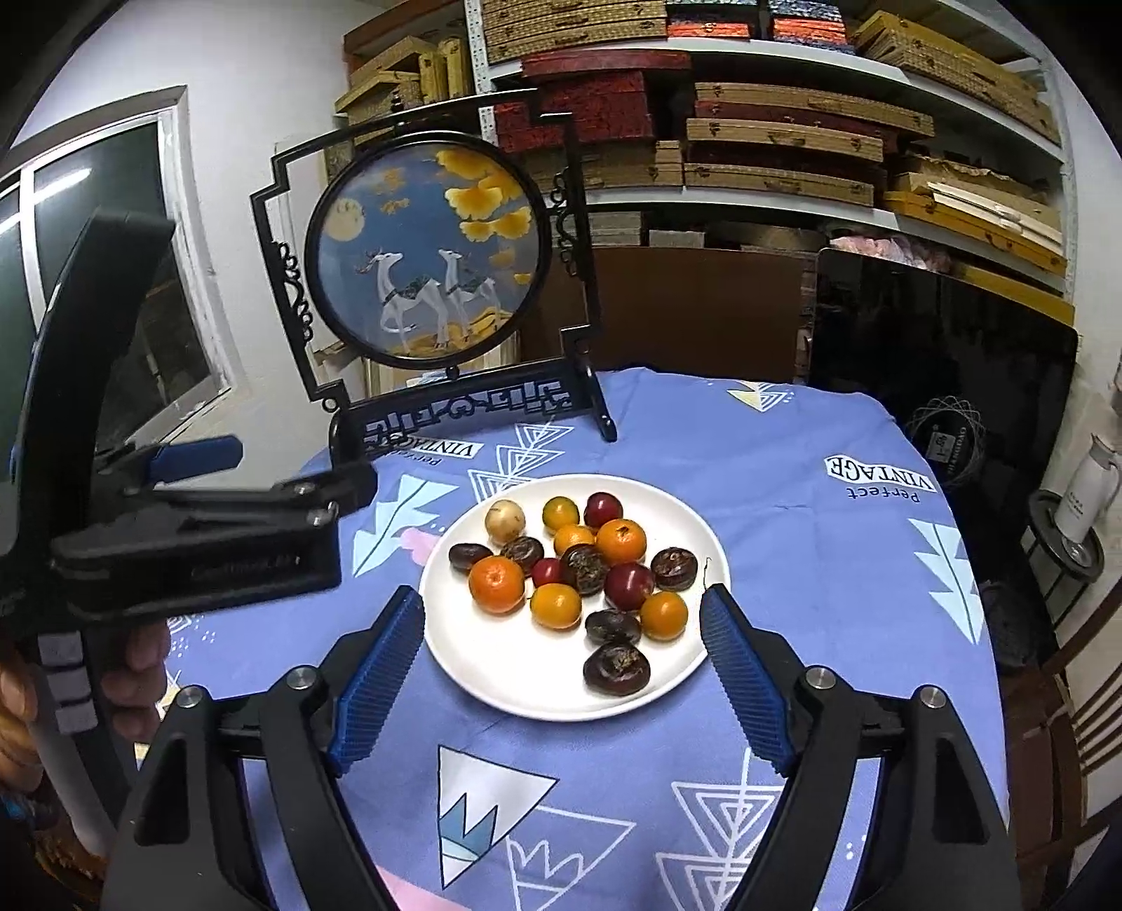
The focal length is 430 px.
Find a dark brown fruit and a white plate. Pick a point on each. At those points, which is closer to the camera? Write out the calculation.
Dark brown fruit: at (582, 564), depth ≈ 33.6 cm
White plate: at (524, 668), depth ≈ 30.3 cm
Compare the depths: 30.3 < 33.6
Answer: white plate
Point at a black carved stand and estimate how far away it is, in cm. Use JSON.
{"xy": [562, 384], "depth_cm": 58.6}
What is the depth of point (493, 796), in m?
0.228
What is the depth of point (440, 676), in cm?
30.8
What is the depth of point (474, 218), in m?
0.433
